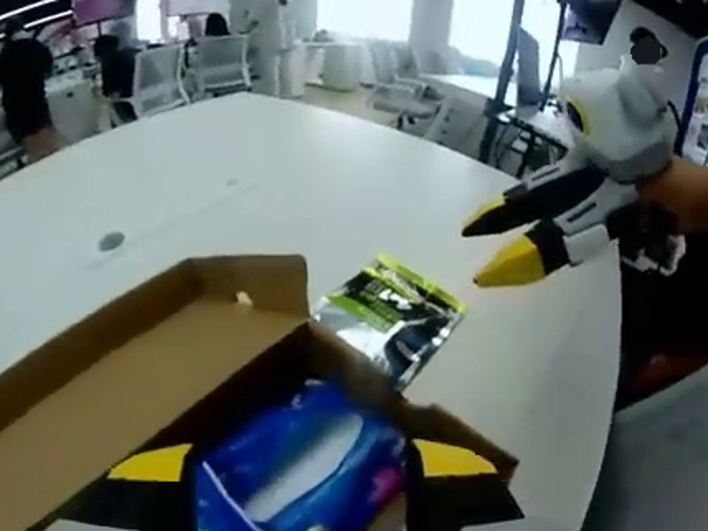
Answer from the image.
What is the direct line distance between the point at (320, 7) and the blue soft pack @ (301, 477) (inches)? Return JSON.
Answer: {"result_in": 223.0}
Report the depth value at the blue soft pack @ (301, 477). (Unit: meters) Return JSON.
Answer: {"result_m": 0.162}
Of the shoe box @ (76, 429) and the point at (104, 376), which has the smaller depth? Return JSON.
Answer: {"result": "shoe box @ (76, 429)"}
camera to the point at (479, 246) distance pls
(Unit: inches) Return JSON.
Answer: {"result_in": 18.3}
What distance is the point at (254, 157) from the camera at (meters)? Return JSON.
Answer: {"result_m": 0.601}
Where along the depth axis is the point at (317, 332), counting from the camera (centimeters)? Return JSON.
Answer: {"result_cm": 20.3}
